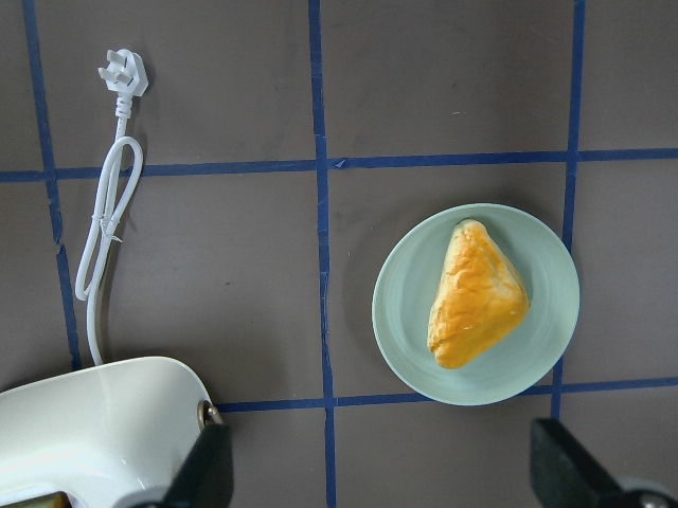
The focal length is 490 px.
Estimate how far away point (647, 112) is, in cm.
45.6
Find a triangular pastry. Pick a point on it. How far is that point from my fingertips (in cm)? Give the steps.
Where the fingertips would meet: at (378, 434), depth ≈ 16.0 cm
Triangular pastry: at (477, 294), depth ≈ 43.2 cm
Forward = object depth - fingertip depth = 43.2 - 16.0 = 27.2 cm
Right of the fingertips ≈ 10.6 cm
Down from the fingertips ≈ -2.1 cm
Total distance = √(forward² + right² + down²) = √(27.2² + 10.6² + (-2.1)²) = 29.3 cm
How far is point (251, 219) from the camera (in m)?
0.458
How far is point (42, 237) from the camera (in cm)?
45.3
